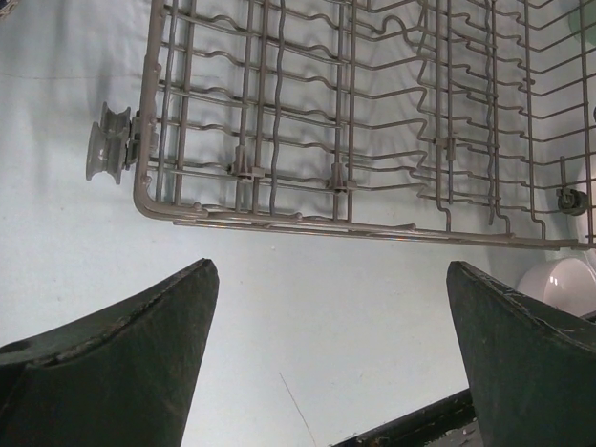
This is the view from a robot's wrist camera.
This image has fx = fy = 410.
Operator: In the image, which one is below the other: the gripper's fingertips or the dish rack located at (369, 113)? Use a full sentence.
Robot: In the image, the gripper's fingertips are below the dish rack located at (369, 113).
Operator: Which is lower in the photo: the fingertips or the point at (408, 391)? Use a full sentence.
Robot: In the photo, the point at (408, 391) appears lower than the fingertips.
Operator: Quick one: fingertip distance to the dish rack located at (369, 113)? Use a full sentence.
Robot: The gap between the jaw tips and the dish rack is about 0.265m.
